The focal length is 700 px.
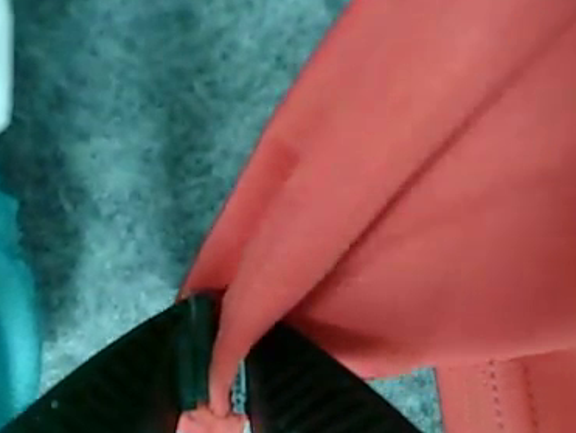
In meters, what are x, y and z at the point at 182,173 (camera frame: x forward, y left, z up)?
(0.118, 0.018, 0.007)

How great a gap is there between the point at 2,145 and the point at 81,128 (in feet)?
0.045

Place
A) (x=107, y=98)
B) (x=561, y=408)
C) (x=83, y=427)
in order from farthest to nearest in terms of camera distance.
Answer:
(x=561, y=408)
(x=107, y=98)
(x=83, y=427)

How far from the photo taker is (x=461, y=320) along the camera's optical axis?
5.09 inches

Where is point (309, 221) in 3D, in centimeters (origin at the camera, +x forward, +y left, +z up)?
(11.4, -0.3, -0.1)

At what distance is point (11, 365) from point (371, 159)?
0.212 ft

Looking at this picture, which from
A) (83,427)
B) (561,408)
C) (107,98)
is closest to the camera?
(83,427)

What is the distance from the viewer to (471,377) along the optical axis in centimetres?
14.0

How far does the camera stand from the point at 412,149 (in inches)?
4.43

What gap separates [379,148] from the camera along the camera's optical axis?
110 millimetres

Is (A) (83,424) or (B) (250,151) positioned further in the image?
(B) (250,151)

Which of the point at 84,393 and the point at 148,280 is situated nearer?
the point at 84,393

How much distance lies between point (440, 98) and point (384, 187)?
0.016 metres

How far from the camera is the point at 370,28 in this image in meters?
0.106

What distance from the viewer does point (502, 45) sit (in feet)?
0.351

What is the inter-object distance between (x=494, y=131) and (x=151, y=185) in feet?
0.187

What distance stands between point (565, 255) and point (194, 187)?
0.212 ft

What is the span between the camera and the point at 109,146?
11.5 cm

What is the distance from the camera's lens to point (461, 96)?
4.32 inches

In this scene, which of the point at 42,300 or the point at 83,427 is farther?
the point at 42,300

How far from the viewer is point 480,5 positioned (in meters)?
0.104

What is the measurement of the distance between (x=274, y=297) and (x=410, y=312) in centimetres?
2.7

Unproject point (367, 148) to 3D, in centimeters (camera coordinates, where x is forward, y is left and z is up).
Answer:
(11.0, -1.2, 1.1)
